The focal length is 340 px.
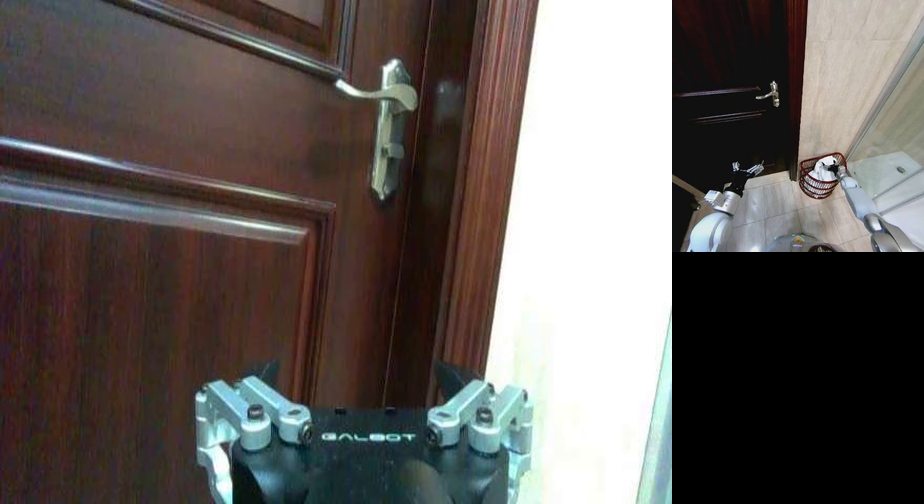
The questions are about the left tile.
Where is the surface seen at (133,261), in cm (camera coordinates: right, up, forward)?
(-23.9, -0.8, 39.3)

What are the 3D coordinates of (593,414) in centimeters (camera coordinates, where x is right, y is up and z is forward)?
(44.0, -21.2, 58.9)

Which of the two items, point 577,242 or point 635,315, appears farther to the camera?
point 635,315

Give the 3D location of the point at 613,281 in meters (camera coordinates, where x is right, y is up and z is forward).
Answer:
(0.465, -0.039, 0.575)

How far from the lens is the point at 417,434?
133 millimetres

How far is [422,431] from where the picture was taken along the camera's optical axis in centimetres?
13.4

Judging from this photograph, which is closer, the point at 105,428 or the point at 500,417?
the point at 500,417

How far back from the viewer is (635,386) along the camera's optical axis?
2.068 feet

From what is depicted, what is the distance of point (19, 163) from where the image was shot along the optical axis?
1.134ft

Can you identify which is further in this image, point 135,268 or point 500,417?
point 135,268

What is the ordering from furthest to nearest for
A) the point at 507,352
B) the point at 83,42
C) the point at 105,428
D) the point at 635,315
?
1. the point at 635,315
2. the point at 507,352
3. the point at 105,428
4. the point at 83,42

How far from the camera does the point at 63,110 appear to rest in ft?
1.163

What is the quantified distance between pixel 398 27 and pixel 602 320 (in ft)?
1.631

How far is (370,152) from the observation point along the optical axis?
487 millimetres

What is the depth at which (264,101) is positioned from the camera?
0.427m

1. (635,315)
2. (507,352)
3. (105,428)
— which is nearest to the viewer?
(105,428)

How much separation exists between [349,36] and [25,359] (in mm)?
476

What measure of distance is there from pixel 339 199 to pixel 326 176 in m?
0.028

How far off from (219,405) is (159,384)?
321 mm

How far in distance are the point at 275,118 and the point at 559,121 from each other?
40.3 cm

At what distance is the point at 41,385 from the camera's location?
1.222ft

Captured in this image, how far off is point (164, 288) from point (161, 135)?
13.4 cm

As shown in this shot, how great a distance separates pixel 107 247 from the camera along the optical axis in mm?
382
